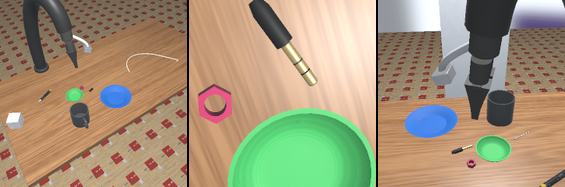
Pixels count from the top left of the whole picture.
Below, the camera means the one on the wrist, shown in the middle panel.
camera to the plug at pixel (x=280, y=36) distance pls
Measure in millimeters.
Approximately 220 millimeters

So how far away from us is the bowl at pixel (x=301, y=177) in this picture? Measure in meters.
Approximately 0.247 meters

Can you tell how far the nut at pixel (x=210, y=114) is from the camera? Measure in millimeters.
Approximately 224 millimeters

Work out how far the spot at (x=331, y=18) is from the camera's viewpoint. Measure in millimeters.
Approximately 235 millimeters

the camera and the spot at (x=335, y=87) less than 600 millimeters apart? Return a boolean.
True

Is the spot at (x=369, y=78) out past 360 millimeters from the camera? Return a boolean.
False

